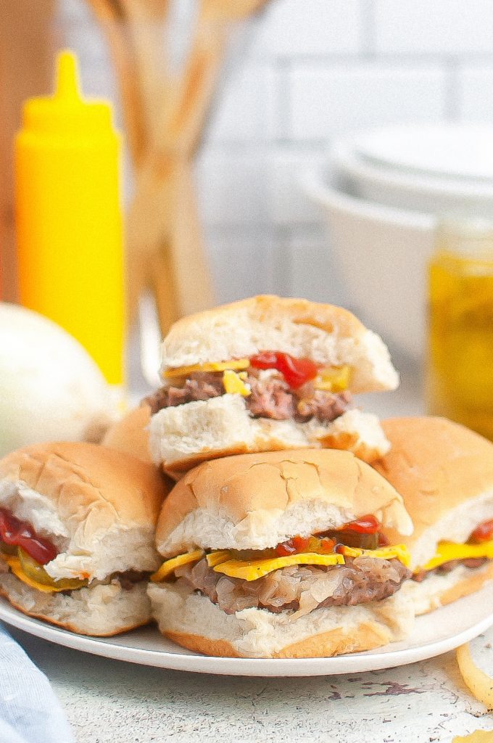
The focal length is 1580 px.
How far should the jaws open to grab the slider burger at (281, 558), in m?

My estimate is 0.071 meters.

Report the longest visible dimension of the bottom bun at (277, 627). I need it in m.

Estimated 0.074 meters.

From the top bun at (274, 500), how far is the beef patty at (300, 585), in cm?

Best guess: 2.7 centimeters.

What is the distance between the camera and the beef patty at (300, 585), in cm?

It's 45.8 centimeters away.

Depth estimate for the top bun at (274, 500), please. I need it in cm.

45.2 centimeters.

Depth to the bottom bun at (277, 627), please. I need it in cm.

The depth is 45.5 centimeters.

